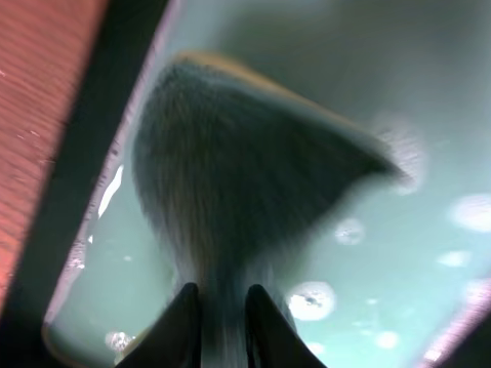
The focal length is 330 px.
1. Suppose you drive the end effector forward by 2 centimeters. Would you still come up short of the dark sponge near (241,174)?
Yep
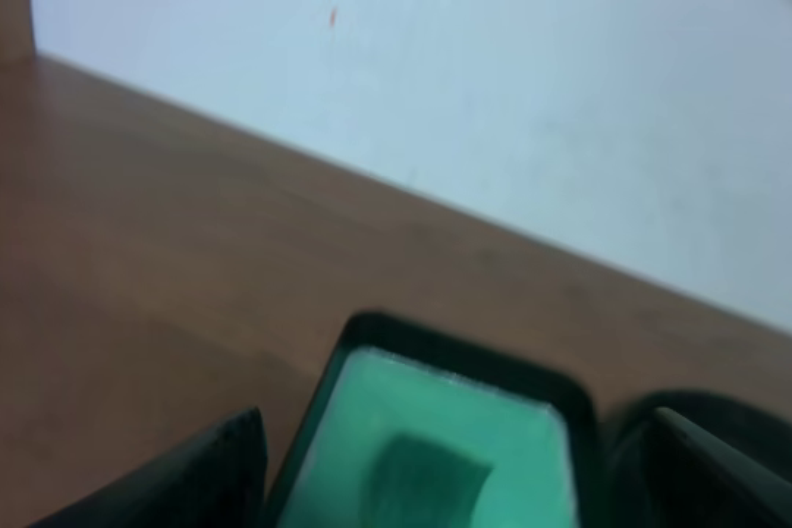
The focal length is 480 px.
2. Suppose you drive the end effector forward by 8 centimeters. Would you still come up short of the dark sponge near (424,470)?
Yep
